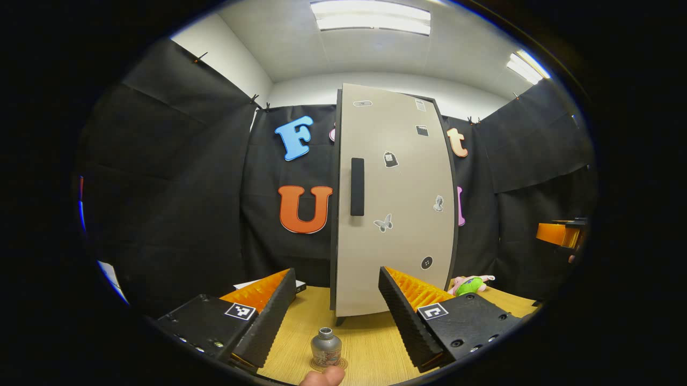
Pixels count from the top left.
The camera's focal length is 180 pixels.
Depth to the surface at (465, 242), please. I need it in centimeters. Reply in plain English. Measured from the camera, the surface at (465, 242) is 85 cm away.
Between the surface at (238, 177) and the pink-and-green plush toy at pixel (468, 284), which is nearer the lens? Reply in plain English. Between the pink-and-green plush toy at pixel (468, 284) and the surface at (238, 177), the one closer to the camera is the pink-and-green plush toy at pixel (468, 284).
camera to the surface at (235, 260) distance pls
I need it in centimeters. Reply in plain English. From the viewpoint of this photo, the surface at (235, 260) is 76 cm away.
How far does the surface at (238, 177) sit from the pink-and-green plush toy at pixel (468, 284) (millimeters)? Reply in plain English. The segment joining the pink-and-green plush toy at pixel (468, 284) and the surface at (238, 177) has a length of 1242 mm.
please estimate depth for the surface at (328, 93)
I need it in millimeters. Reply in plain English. Relative to the camera, the surface at (328, 93) sits at a depth of 1479 mm.
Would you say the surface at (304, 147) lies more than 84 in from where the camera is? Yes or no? no
